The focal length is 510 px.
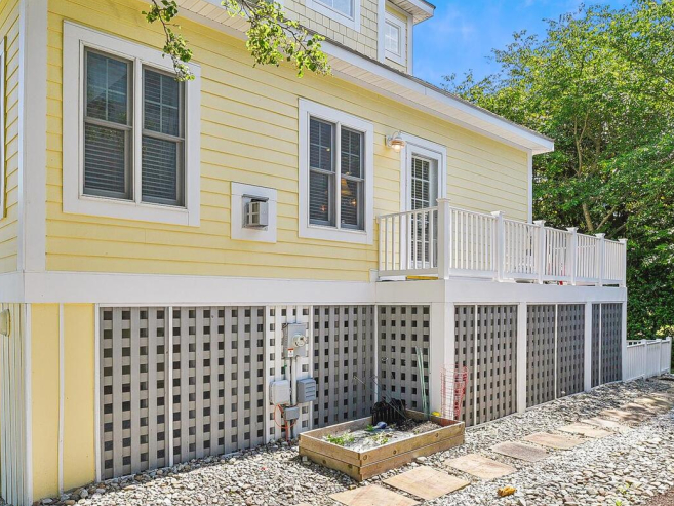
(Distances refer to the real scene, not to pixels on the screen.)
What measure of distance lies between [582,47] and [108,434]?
1653 centimetres

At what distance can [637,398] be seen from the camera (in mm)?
8423

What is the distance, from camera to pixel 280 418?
19.3ft

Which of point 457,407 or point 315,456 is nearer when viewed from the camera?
point 315,456

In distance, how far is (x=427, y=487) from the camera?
456cm

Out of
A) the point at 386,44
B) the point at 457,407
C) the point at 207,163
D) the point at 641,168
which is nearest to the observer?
the point at 207,163

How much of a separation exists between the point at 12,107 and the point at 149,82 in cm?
126

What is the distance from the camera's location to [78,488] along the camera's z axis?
4.29m

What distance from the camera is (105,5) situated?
4.82 meters

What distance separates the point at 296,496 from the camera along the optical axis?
14.1 feet

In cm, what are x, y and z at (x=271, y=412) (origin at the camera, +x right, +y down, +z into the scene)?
(-77, 186, 580)

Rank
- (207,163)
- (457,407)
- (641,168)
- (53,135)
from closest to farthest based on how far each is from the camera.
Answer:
(53,135), (207,163), (457,407), (641,168)

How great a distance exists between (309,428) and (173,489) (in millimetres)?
2134

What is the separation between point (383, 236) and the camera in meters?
7.38

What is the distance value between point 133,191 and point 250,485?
2990 millimetres

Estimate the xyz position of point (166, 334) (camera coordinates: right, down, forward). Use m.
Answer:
(-1.71, 0.82, 4.96)

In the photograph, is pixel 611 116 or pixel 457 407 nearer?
pixel 457 407

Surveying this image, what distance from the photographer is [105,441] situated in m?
4.51

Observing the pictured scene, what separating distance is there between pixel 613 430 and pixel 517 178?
5.32m

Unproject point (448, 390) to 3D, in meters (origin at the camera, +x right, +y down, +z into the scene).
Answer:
(1.36, 1.70, 6.26)

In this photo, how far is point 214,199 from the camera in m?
5.48

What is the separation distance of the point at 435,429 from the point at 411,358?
3.58 ft

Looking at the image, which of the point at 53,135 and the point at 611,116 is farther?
the point at 611,116
